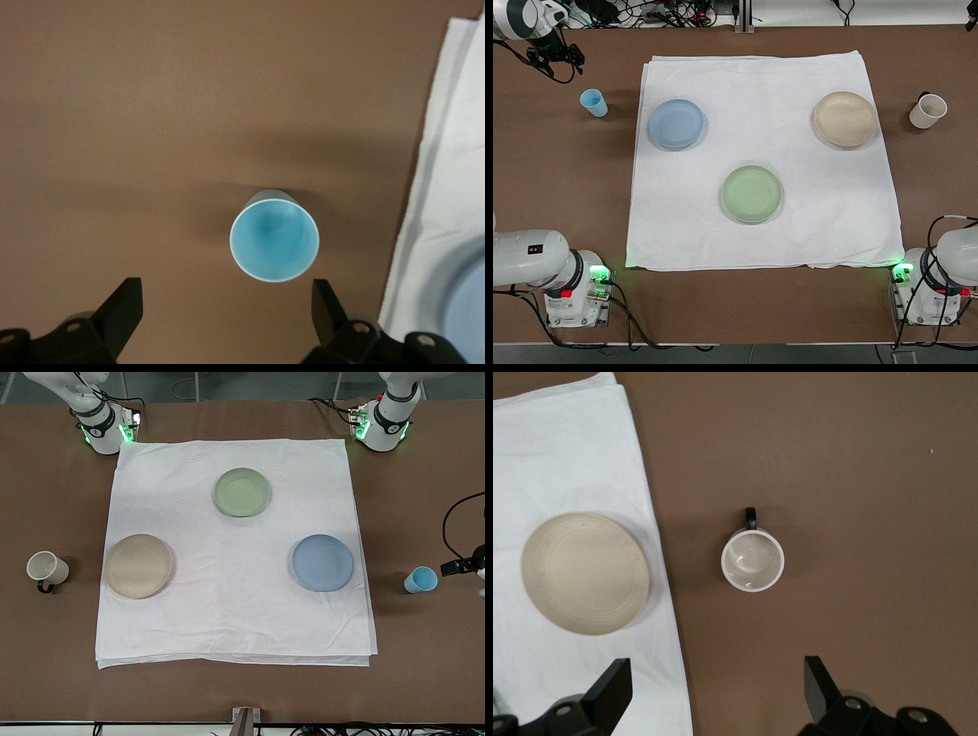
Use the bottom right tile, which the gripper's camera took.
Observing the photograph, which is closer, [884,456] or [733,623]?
[884,456]

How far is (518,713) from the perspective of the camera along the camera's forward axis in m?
0.60

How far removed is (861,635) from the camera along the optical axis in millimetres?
561

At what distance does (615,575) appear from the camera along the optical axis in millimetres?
530

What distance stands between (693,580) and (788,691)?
29.8 cm

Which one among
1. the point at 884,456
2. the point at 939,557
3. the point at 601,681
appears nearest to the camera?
the point at 601,681

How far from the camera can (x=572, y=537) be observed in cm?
51.4

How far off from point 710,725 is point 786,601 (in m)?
0.31

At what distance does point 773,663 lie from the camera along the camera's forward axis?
578 mm

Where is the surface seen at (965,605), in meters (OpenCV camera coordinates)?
(0.427, 0.095, 0.543)

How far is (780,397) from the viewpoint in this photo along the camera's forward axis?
1.544 feet

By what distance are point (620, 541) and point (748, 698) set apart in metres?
0.40

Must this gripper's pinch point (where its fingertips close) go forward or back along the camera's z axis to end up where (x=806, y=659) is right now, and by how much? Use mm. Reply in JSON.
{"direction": "back", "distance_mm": 23}

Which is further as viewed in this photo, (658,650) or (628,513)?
(658,650)

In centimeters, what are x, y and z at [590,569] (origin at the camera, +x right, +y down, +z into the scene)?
(-26.5, 2.6, 52.8)

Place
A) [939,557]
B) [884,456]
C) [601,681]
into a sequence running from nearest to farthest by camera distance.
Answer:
1. [601,681]
2. [884,456]
3. [939,557]

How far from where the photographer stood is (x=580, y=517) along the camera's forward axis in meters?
0.50

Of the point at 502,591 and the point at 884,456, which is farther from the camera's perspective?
the point at 502,591

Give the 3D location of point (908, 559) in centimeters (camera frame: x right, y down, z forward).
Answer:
(30.9, 0.7, 52.5)

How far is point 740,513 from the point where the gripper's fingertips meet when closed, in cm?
37.4

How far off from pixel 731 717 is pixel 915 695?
1.241ft

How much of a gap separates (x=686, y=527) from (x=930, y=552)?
0.44m

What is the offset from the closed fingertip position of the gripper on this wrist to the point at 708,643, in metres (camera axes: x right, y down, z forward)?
(-0.045, 0.111, 0.406)

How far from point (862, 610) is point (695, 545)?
0.34 m

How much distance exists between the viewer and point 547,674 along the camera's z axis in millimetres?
583

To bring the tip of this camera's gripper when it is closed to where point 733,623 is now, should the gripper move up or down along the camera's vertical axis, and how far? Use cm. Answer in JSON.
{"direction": "down", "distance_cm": 7.0}

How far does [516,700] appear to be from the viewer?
598 mm
